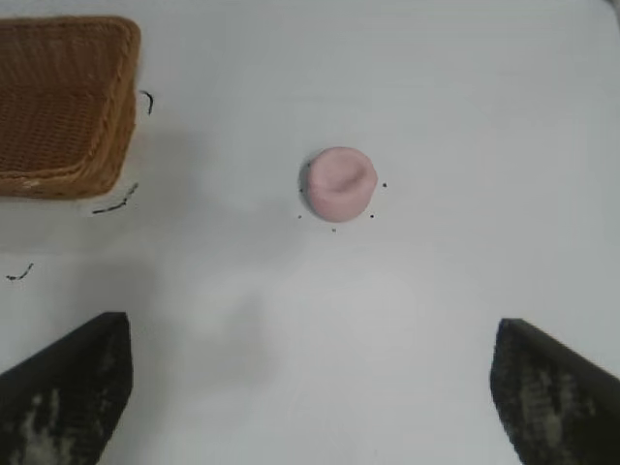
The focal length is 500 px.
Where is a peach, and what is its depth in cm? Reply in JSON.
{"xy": [338, 183], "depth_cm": 42.7}
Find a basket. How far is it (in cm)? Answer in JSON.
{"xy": [63, 108], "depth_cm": 52.0}
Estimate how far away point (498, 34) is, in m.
0.548
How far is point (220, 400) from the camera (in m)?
0.383
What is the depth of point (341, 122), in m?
0.501
